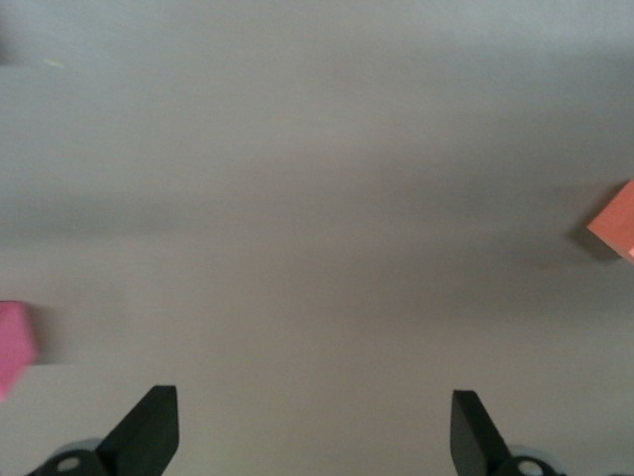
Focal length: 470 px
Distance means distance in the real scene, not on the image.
straight-line distance the spot at column 164, row 84 to the spot at column 10, row 124: 0.12 meters
the spot at column 519, row 288 distance to camera: 0.45 meters
the spot at column 164, row 84 compared to the spot at column 603, row 326, nearer: the spot at column 164, row 84
distance the spot at column 519, row 288 to the spot at column 561, row 279: 0.04 meters
